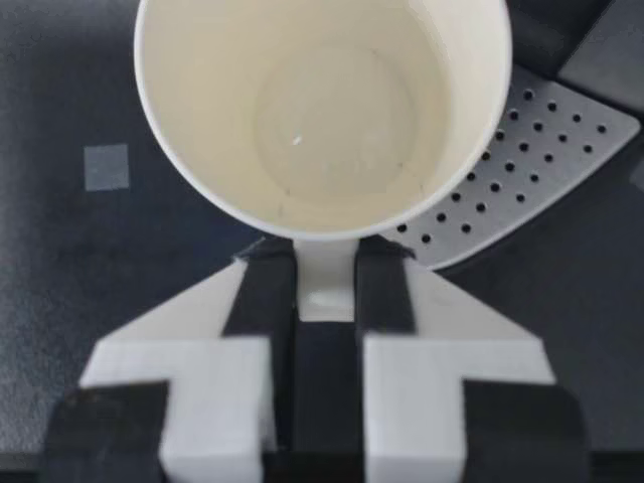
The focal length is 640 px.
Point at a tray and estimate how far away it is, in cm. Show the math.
Location: (548, 151)
Edge pixels: (443, 267), (580, 95)
Apparent span = √((580 − 443)² + (267 − 95)²) = 220 px
Physical span ≈ 7.6 cm
Distance from the camera = focal length × physical span ÷ apparent span = 640 × 7.6 ÷ 220 = 22.1 cm
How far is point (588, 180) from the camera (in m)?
0.22
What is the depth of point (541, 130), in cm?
22.2
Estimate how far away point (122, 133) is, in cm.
27.0
